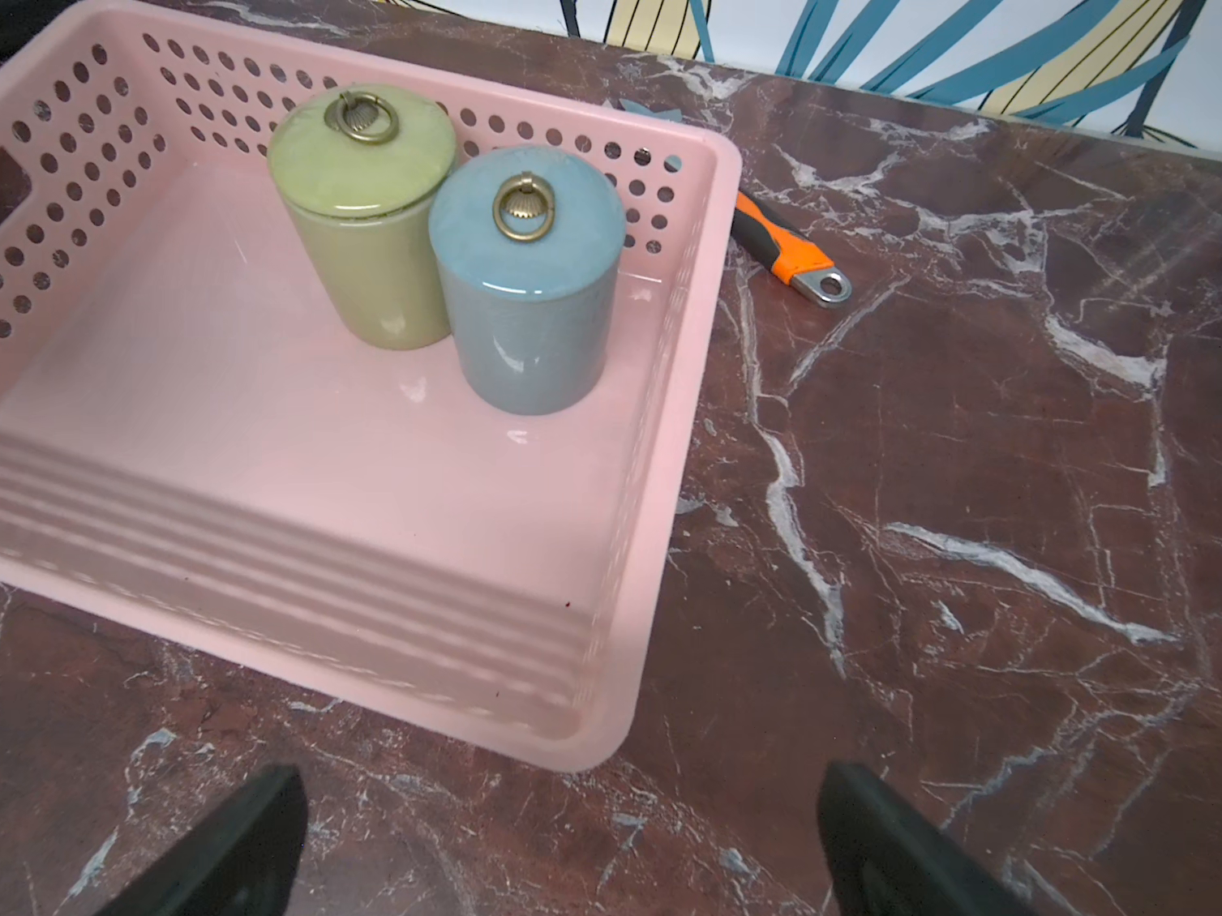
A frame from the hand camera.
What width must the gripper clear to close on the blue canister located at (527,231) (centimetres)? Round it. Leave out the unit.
7
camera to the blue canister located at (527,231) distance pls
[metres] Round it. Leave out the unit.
0.21
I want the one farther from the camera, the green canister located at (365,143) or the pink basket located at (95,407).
pink basket
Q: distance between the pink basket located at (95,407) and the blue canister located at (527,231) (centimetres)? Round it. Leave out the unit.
24
